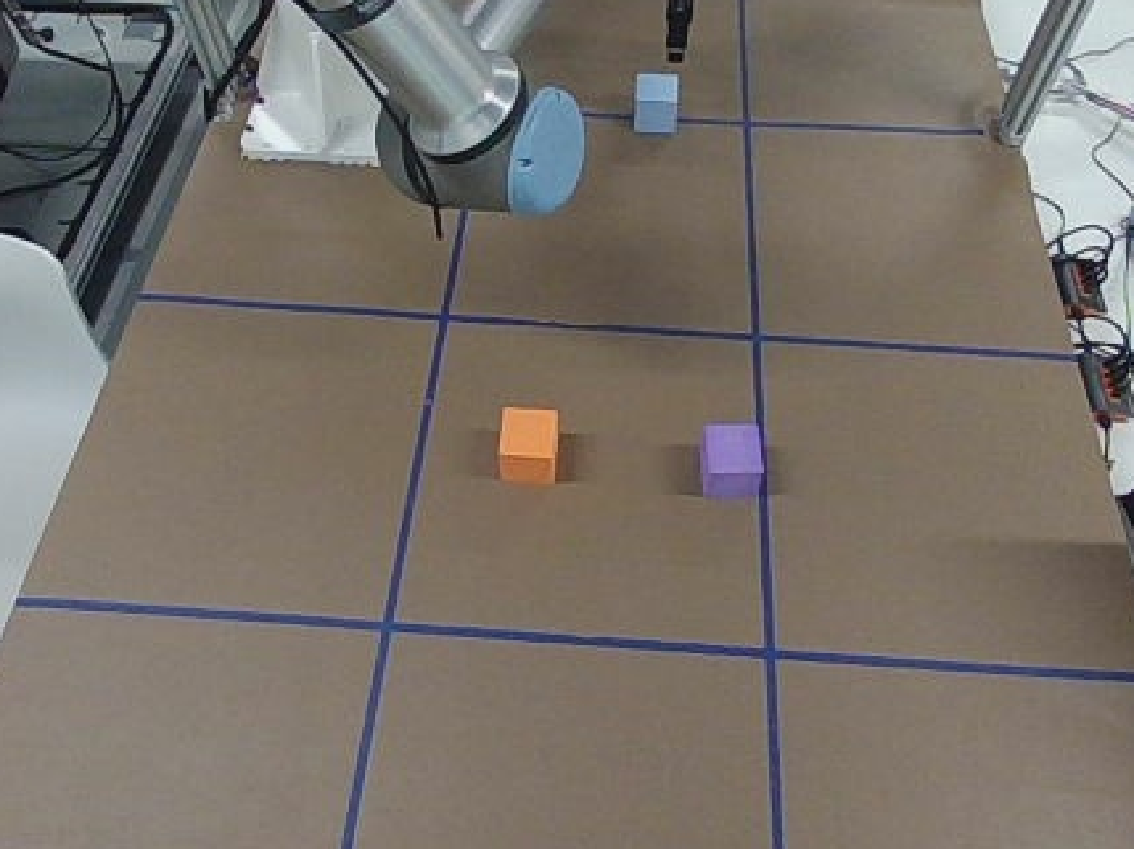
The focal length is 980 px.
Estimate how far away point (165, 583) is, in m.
1.043
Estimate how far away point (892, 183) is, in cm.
139.4
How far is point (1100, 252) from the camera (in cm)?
136.5
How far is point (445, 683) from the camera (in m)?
0.986
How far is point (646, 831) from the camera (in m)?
0.908
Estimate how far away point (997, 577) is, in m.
1.051
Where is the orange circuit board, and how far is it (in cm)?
(1108, 376), 127.7 cm
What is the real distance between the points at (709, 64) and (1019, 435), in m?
0.741
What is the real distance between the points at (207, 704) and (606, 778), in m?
0.403
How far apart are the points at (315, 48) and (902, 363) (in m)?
0.880
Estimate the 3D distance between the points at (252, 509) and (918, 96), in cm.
112.7
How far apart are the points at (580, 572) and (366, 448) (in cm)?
29.2
